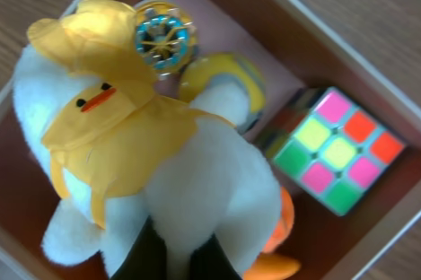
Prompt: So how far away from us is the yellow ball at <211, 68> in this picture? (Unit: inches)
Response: Somewhere near 7.1in.

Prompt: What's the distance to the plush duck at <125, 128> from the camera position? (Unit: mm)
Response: Roughly 99mm.

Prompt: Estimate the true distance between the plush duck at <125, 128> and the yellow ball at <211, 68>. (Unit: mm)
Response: Looks like 97mm.

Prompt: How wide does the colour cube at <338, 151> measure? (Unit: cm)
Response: I'd say 7.2cm.

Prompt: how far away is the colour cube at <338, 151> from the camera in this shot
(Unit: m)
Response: The depth is 0.170m.

